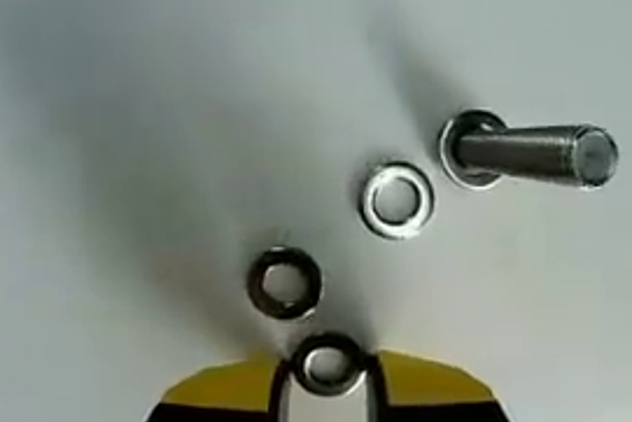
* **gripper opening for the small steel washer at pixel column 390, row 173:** 1.9cm
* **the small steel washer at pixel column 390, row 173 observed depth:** 12.1cm
